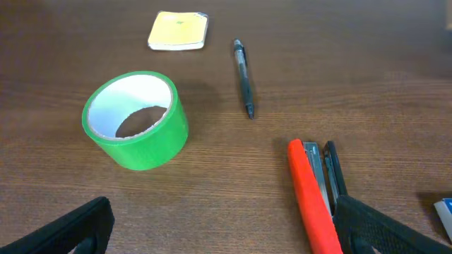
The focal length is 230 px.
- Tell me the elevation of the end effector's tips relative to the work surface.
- I'd estimate 4.2 inches.
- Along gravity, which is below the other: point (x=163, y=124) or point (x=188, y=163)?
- It's point (x=188, y=163).
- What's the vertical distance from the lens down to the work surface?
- The camera is at 8.0 inches.
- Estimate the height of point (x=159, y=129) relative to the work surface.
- It's 1.9 inches up.
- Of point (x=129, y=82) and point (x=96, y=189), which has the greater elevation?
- Point (x=129, y=82) is higher.
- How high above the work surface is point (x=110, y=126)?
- Its height is 0.7 inches.
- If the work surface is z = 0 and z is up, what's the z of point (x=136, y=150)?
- It's 1.4 inches up.
